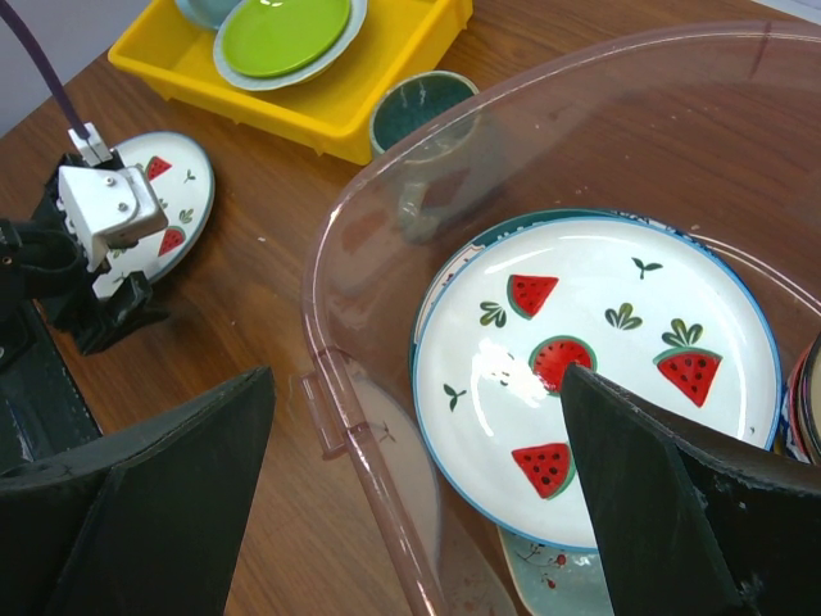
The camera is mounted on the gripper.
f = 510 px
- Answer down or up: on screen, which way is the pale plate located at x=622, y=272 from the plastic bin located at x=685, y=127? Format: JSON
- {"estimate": "down"}
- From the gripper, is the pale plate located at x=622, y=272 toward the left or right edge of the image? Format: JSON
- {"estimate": "right"}
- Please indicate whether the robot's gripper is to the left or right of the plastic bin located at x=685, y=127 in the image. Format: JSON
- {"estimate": "left"}
